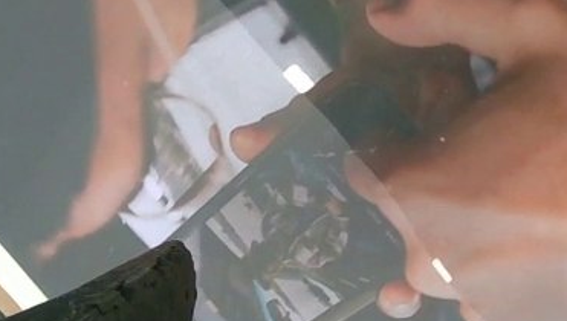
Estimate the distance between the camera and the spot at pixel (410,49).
About 21.8 cm.
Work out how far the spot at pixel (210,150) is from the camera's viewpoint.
About 26.3 cm.
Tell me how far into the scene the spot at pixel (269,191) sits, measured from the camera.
About 25.9 cm.
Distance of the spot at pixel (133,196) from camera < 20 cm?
Nope.
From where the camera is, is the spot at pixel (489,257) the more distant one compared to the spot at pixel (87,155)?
Nope.
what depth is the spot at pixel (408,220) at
About 24.0 cm.
